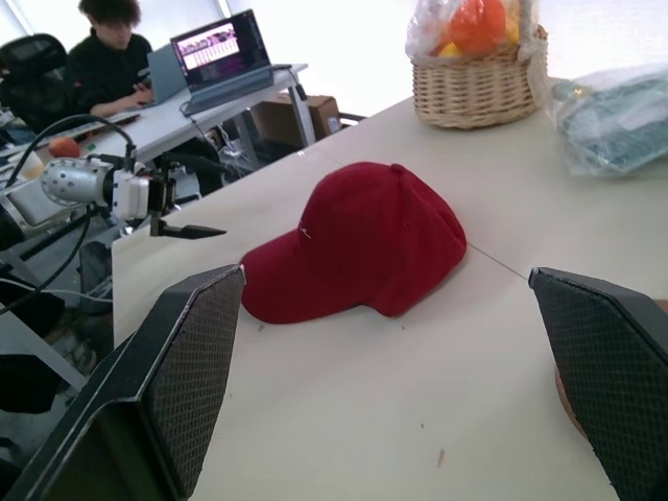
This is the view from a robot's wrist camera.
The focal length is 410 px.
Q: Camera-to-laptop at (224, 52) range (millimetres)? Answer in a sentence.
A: From the viewpoint of this photo, the laptop at (224, 52) is 1544 mm away.
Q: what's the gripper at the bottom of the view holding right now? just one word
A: nothing
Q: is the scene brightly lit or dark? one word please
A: bright
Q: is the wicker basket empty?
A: no, there are things in a plastic bag in it.
